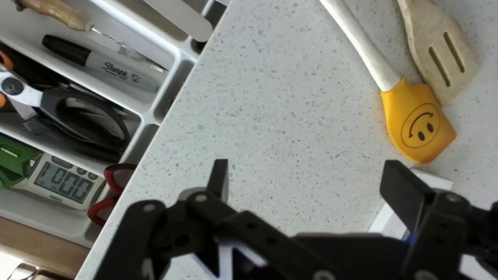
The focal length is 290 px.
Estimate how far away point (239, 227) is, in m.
0.090
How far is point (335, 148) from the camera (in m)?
0.294
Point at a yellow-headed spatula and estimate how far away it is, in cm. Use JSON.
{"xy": [422, 133], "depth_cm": 30.0}
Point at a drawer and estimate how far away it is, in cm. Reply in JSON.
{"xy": [125, 18], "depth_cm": 33.7}
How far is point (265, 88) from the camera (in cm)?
26.5
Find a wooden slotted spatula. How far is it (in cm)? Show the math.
Position in the image: (445, 57)
Edge pixels: (413, 57), (461, 31)
Size in the image = sqrt((461 - 413)^2 + (57 - 31)^2) = 55 px
Real size: about 5.6 cm
Depth = focal length * real size / size in the image = 290 * 5.6 / 55 = 29.5 cm
